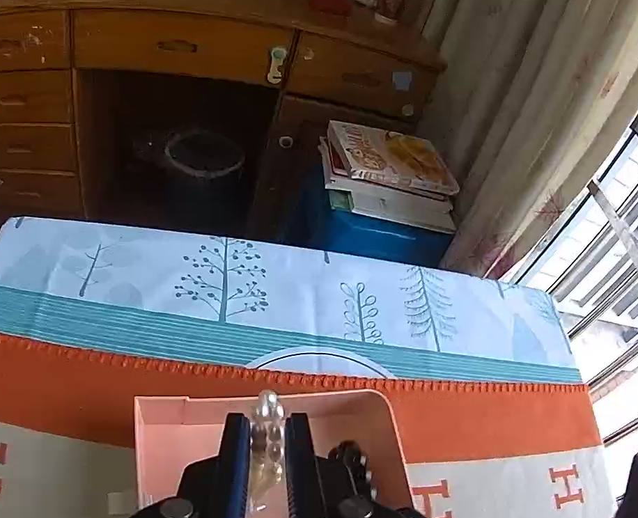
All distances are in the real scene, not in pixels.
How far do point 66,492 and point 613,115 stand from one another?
2.476 feet

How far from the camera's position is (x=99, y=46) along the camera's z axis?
784 mm

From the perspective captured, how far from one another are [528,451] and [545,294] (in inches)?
9.62

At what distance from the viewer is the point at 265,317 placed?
373 mm

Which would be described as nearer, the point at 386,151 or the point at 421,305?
the point at 421,305

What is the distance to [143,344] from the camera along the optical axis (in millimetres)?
320

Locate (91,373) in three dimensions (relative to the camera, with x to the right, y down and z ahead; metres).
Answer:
(-0.174, 0.086, 0.287)

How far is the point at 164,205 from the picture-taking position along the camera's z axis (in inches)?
48.63

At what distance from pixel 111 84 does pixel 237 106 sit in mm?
377

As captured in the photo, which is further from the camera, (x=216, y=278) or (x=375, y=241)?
(x=375, y=241)

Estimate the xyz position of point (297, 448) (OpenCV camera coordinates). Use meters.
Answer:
(-0.005, 0.047, 0.100)

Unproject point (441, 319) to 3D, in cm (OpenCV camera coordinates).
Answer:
(12.9, 6.0, 43.2)

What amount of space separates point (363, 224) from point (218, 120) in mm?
693

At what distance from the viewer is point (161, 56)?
0.83m

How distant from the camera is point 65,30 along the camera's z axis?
2.400 ft

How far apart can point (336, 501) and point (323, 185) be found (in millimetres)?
815

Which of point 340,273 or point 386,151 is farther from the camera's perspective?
point 386,151

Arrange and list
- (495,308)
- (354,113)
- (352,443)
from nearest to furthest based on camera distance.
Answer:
(352,443), (495,308), (354,113)

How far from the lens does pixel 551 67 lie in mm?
569

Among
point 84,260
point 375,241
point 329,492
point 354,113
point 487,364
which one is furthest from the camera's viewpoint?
point 354,113

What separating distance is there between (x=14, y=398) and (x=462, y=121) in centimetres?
95.9

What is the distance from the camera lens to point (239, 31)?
0.81 meters

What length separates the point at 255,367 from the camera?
1.102ft
